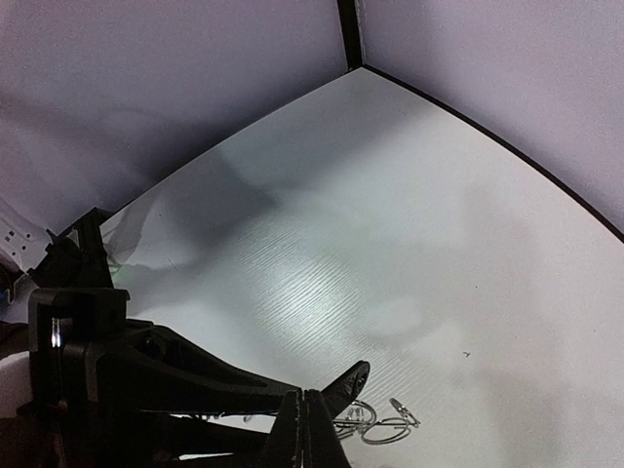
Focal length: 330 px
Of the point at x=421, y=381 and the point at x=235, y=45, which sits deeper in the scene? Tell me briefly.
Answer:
The point at x=235, y=45 is the more distant one.
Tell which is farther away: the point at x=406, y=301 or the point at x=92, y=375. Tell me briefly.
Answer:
The point at x=406, y=301 is the farther one.
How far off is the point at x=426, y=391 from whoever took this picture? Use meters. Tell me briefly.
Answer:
Estimated at 0.338 metres.
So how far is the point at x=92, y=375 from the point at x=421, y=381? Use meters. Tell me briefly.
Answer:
Around 0.353 metres.
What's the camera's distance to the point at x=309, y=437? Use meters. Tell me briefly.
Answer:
Somewhere near 0.068 metres.
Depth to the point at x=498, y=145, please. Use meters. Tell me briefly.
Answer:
Roughly 0.514 metres from the viewpoint.
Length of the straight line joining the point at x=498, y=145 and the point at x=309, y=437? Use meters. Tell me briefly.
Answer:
Around 0.602 metres.
